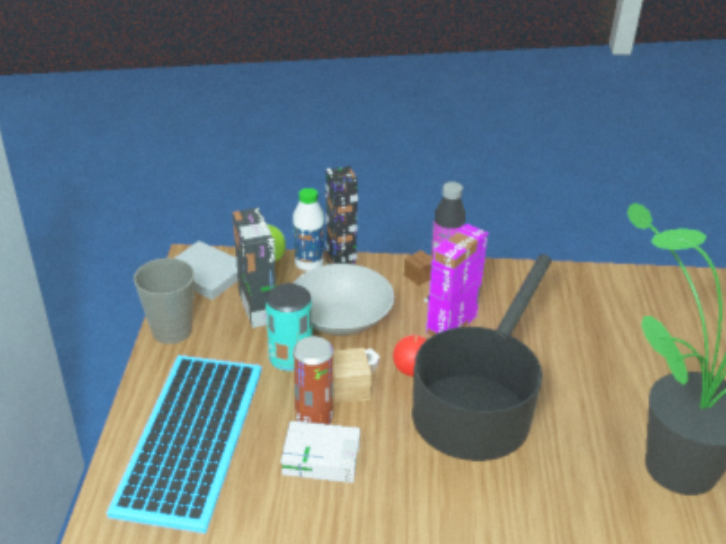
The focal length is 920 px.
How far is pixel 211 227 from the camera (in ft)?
9.181

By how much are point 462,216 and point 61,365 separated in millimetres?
1258

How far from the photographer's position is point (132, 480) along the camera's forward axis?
1166mm

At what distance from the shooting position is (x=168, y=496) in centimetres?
114.7

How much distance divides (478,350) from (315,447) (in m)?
0.287

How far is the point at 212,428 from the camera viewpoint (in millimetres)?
1244

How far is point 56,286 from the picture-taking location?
2.547m

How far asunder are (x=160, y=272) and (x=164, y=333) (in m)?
0.096

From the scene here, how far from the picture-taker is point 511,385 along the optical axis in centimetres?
133.3

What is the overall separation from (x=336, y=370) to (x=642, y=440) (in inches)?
16.74

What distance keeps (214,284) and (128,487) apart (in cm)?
43.0

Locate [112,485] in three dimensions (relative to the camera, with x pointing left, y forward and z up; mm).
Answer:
(330, 1179, -282)

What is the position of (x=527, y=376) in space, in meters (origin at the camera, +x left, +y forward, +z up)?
(-0.227, 1.292, -0.145)

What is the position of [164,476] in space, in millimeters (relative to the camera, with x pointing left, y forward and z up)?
(259, 1173, -268)

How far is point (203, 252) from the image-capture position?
1.567m

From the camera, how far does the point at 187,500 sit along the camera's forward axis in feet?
3.752

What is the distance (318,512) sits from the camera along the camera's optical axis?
3.793ft
